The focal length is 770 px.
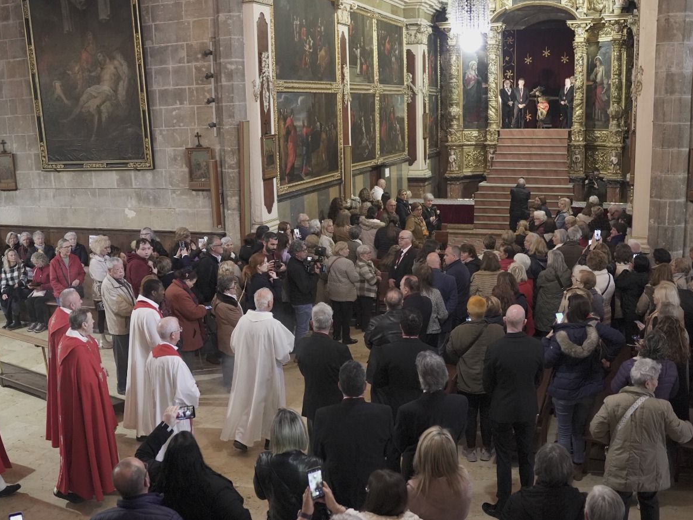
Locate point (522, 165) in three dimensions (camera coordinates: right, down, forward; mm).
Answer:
(4879, -2605, 21602)

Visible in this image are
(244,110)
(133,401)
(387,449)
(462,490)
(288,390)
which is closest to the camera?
(462,490)

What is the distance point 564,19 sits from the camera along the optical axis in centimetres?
2273

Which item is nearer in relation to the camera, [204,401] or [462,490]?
[462,490]

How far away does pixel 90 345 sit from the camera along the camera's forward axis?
6.50 meters

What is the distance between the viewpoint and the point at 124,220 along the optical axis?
44.5 feet

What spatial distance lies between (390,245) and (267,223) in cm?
217

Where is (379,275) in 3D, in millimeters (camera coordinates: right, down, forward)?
(459, 213, 10660)

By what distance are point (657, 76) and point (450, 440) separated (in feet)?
28.9

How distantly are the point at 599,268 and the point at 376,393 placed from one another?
11.6 ft

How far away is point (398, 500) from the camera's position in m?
3.74

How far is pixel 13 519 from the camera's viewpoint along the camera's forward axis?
143 inches

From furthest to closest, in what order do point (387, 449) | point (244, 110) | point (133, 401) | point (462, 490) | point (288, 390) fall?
point (244, 110) > point (288, 390) > point (133, 401) > point (387, 449) > point (462, 490)

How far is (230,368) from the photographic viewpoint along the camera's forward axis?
9178mm

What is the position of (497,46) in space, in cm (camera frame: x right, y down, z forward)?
(421, -595, 2176)

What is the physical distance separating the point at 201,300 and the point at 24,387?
235 cm

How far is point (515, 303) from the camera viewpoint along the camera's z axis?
293 inches

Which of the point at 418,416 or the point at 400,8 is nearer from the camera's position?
the point at 418,416

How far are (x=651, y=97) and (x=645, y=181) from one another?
125 centimetres

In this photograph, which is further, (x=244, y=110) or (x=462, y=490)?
(x=244, y=110)

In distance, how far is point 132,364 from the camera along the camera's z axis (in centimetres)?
738

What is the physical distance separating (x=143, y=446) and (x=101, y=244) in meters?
6.02

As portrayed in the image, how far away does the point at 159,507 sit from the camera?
148 inches
